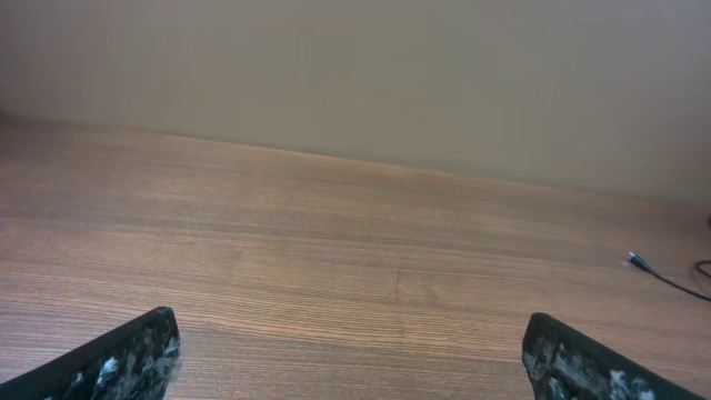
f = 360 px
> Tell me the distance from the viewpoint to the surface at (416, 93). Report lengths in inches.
23.3in
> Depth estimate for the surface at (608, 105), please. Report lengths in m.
0.602m
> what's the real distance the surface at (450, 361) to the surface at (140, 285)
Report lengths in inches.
11.0in
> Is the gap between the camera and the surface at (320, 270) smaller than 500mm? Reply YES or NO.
YES
